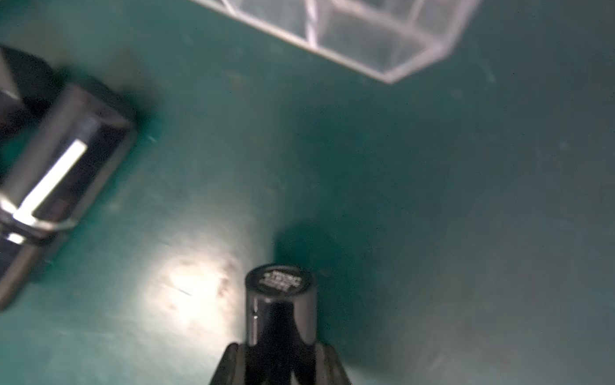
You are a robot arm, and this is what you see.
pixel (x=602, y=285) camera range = 10.2 cm
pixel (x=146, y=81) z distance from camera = 8.9 cm
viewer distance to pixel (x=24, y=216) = 7.8 cm
